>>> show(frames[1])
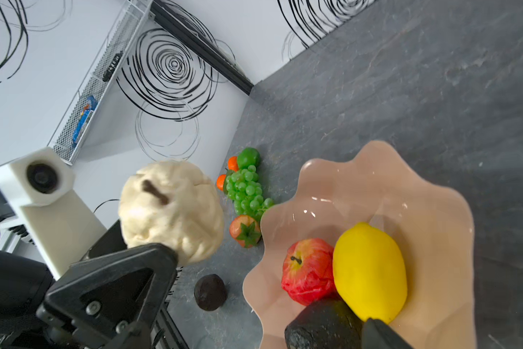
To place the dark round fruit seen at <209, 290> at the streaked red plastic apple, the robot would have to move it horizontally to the right in the image.
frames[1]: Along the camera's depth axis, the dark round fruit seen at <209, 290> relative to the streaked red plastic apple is farther.
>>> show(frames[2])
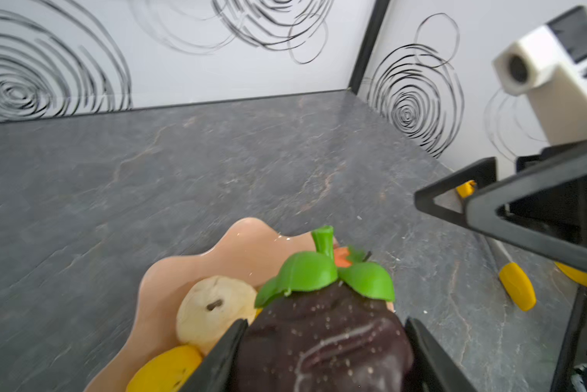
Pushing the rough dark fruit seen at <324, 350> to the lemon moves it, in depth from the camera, farther
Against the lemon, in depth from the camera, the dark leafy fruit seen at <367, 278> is closer.
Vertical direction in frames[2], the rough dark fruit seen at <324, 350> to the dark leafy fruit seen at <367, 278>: up.
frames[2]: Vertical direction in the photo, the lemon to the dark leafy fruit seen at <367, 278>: up.
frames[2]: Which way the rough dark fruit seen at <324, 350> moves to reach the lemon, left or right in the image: left.
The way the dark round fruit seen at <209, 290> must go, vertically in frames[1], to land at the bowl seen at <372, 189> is up.
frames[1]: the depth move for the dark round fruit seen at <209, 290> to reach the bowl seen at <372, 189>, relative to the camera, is closer
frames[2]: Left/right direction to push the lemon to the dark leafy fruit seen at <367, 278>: right.
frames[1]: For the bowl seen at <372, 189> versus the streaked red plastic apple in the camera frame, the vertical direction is up.
